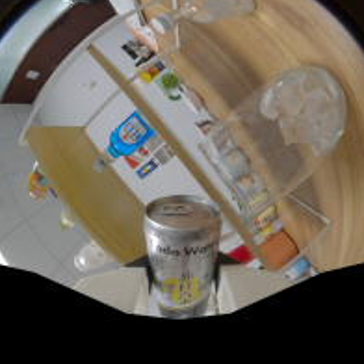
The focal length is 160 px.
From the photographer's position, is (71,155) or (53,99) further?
(53,99)

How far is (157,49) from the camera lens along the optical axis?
431 mm

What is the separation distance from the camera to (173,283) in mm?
96

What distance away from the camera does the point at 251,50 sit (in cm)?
13.5

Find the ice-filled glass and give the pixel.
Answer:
(286, 141)

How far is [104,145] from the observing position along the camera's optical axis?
196.0cm

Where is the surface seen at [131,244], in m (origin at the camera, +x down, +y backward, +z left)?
(0.107, -0.253, 0.086)

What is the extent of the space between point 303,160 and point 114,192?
0.318m

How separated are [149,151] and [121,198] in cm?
172.8

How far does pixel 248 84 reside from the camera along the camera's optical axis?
211 mm

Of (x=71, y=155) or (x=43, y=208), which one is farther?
(x=43, y=208)

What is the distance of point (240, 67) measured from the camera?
0.618ft

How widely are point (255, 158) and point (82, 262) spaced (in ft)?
1.087

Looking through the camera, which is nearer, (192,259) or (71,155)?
(192,259)

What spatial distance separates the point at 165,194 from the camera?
2133mm

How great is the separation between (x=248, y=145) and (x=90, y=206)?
240mm

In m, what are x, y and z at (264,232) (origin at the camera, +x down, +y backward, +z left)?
(0.249, -0.679, -0.395)

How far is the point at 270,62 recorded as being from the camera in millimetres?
125
